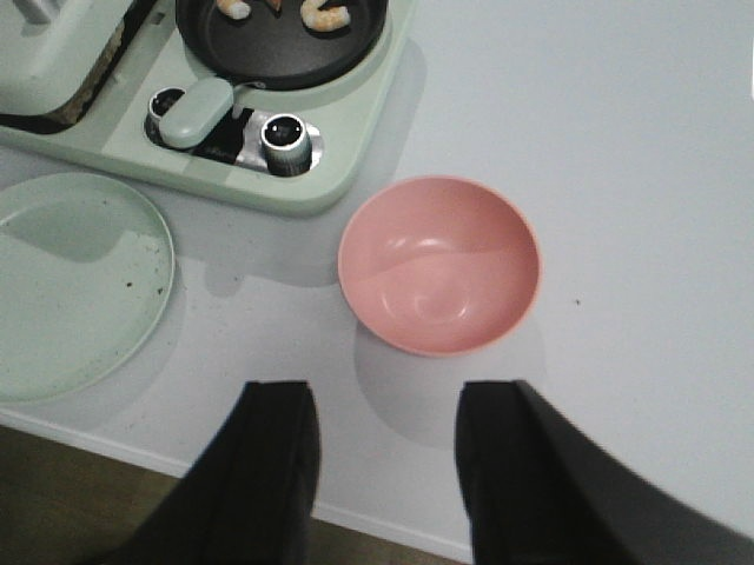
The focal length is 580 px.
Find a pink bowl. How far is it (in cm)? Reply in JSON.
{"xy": [438, 256], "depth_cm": 42.8}
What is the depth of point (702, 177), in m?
0.471
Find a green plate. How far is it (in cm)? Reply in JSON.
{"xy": [87, 256], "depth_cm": 44.8}
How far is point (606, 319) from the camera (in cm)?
42.2
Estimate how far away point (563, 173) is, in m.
0.475
